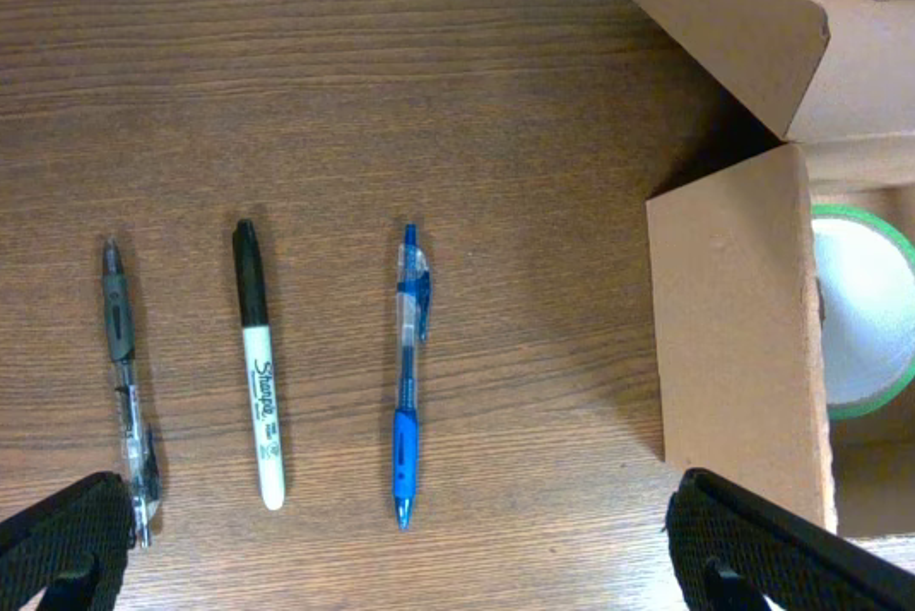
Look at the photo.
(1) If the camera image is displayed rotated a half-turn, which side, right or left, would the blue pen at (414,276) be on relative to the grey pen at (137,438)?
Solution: left
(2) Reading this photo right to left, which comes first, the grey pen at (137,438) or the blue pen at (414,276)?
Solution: the blue pen
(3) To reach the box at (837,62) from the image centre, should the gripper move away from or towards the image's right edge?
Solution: towards
